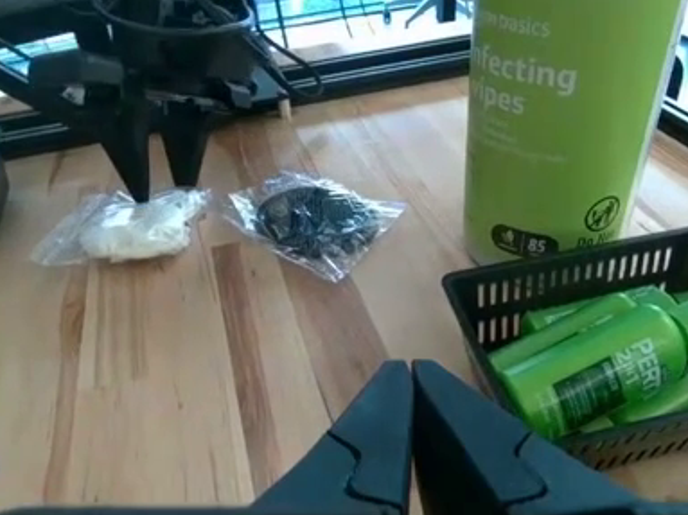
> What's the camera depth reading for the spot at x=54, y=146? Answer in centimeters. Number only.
57.6
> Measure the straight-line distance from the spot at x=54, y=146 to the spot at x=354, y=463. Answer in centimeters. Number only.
59.9
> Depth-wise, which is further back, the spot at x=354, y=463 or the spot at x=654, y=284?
spot at x=654, y=284
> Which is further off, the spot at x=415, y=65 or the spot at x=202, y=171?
spot at x=415, y=65
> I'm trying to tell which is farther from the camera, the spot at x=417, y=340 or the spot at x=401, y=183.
spot at x=401, y=183
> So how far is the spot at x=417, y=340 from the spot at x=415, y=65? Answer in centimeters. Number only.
39.5
